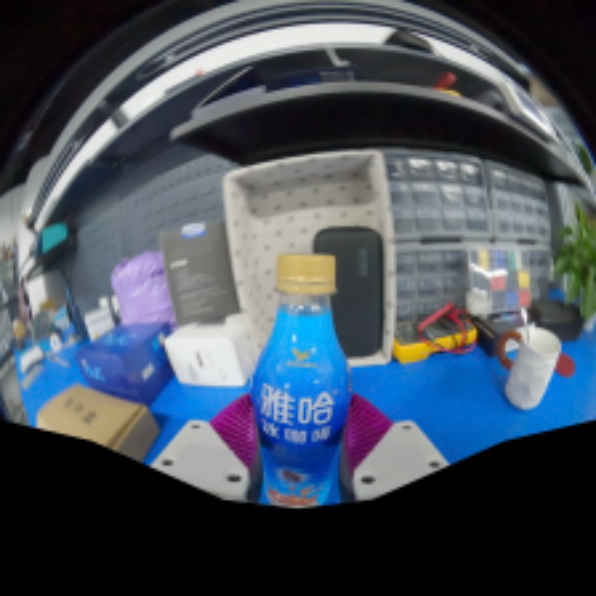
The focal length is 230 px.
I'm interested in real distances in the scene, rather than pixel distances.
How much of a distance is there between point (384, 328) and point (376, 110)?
380mm

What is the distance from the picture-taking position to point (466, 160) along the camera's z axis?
12.39 inches

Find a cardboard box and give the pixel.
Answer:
(97, 419)

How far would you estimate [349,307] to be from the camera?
1.176ft

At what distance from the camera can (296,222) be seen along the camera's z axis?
0.407 metres

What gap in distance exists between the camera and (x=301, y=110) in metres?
0.285

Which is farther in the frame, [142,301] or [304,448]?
[142,301]

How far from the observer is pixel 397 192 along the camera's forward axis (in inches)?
14.76

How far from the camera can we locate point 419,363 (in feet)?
1.162

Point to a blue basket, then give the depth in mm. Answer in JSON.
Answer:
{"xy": [126, 360], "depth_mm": 290}

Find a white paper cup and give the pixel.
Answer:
(536, 365)

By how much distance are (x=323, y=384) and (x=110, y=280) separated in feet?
3.614

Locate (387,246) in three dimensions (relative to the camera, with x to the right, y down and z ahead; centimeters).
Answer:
(12.8, -7.4, 31.9)

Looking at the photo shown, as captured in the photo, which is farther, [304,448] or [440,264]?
[440,264]

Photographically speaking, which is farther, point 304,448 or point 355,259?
point 355,259

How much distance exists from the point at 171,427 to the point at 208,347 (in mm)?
152

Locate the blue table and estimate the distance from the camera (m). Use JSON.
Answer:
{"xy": [453, 400], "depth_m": 0.249}

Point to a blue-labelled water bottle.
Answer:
(299,395)

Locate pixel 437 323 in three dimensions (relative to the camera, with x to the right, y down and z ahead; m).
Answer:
(0.261, 0.050, 0.382)

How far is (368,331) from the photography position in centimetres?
36.6

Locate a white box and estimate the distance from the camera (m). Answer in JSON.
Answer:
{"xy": [206, 349], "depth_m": 0.360}

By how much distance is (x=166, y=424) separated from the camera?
0.912ft

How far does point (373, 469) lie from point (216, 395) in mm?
353
